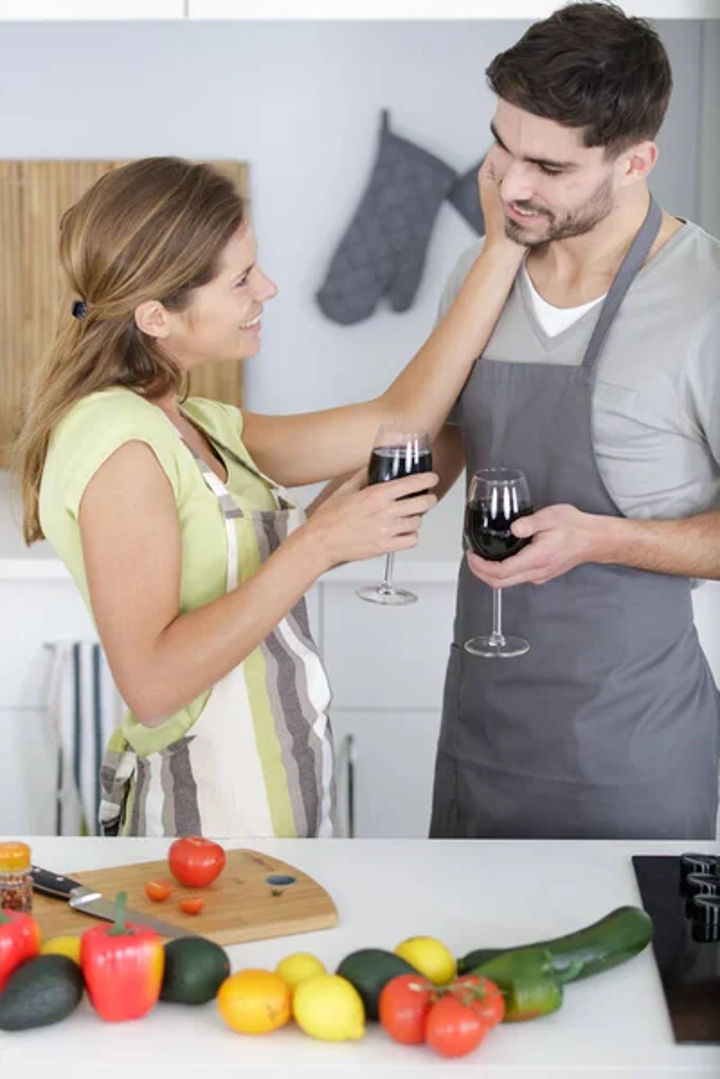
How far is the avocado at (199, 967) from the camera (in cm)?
219.0
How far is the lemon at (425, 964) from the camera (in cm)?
220.1
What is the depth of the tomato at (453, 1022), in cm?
208.2
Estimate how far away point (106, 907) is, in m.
2.39
